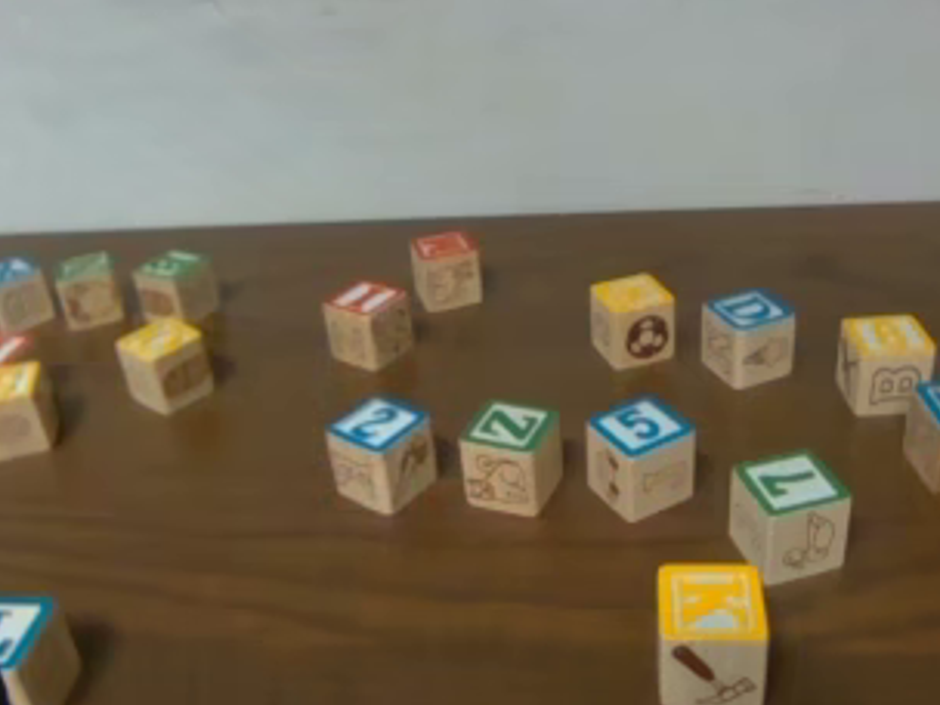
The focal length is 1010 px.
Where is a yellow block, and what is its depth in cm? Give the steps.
Pixel: (712, 592)
Edges: (660, 601), (762, 601)
Apparent span = 762 - 660 = 102 px
Physical span ≈ 2.9 cm
Distance = focal length · physical span / apparent span = 1010 · 2.9 / 102 = 28.7 cm
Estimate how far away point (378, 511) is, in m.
0.386
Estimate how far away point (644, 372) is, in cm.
45.5
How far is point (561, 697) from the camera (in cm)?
30.3
